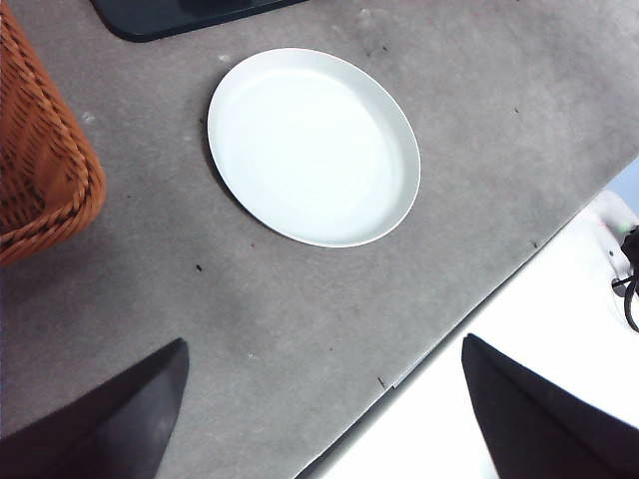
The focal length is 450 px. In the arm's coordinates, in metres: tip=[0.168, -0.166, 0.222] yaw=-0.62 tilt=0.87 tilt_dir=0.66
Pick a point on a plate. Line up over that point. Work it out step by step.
Plate: at (312, 145)
Where the gripper would land: (230, 418)
Gap right in the picture ≈ 0.048 m
Gap up in the picture ≈ 0.220 m
Picture right, in the arm's axes = (cos(yaw), sin(yaw)) = (cos(-0.62), sin(-0.62)) = (0.814, -0.581)
Picture up, in the arm's axes = (-sin(yaw), cos(yaw)) = (0.581, 0.814)
Move = gap right * picture right + gap up * picture up = 0.048 * (0.814, -0.581) + 0.220 * (0.581, 0.814) = (0.167, 0.151) m
New position = tip + move = (0.168, -0.166) + (0.167, 0.151) = (0.335, -0.015) m
Length of the move = sqrt(0.167^2 + 0.151^2) = 0.225 m
Already lined up (within 0.02 m)? 0.225 >= 0.02, so no
